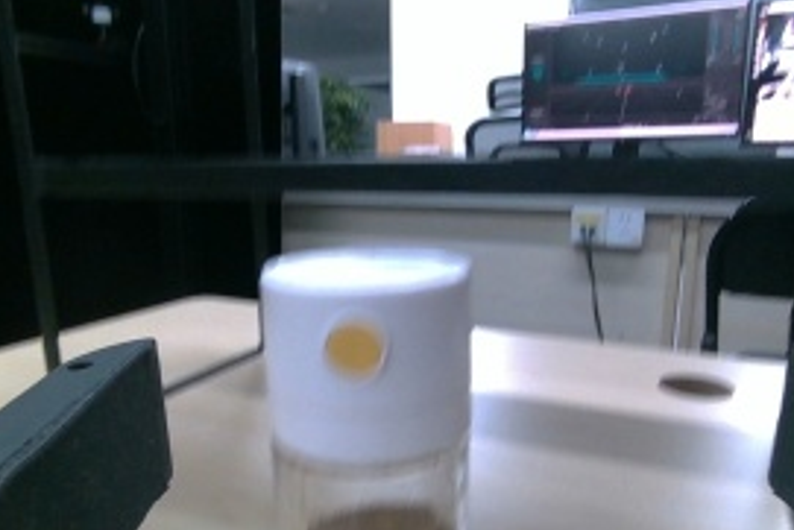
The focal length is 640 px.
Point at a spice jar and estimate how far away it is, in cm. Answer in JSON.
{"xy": [364, 305], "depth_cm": 15.7}
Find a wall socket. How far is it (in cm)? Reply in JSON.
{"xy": [613, 224], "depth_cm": 164.8}
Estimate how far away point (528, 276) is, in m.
1.771
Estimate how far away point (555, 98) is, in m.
1.976
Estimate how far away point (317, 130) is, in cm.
239.7
